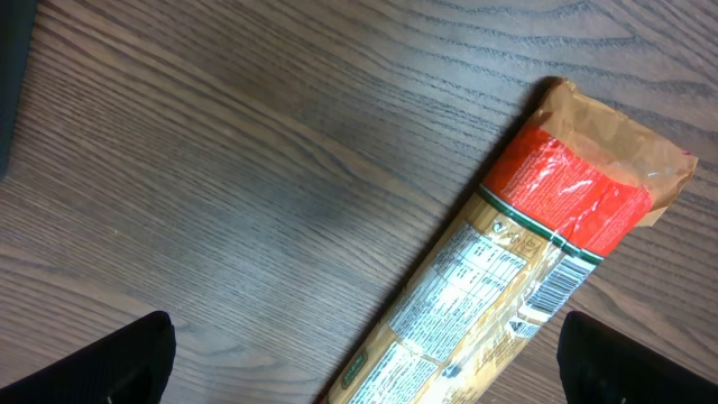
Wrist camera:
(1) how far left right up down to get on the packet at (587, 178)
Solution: Right 0.11 meters; up 0.00 meters
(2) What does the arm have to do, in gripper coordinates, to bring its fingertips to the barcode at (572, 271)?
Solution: Right 0.12 meters; down 0.05 meters; forward 0.09 meters
